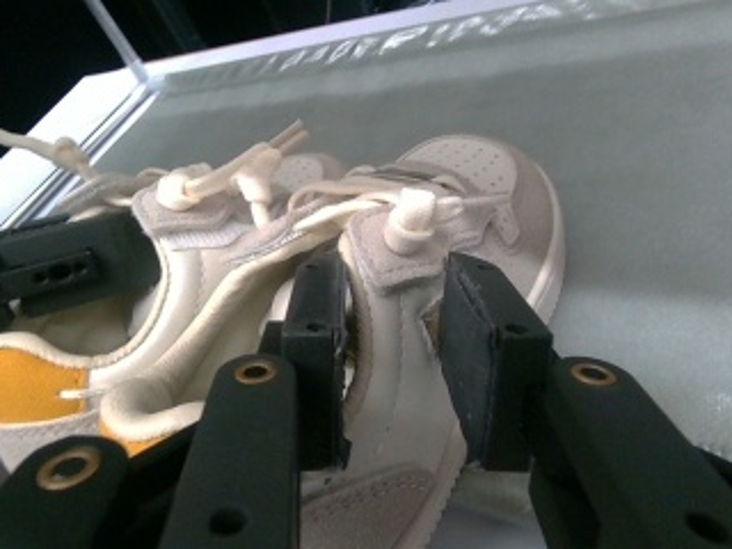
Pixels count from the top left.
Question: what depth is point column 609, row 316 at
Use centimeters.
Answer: 15.3 cm.

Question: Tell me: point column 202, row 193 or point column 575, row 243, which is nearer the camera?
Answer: Point column 202, row 193.

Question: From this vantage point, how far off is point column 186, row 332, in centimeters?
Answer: 11.3 cm.

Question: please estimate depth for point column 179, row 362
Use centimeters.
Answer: 10.8 cm.

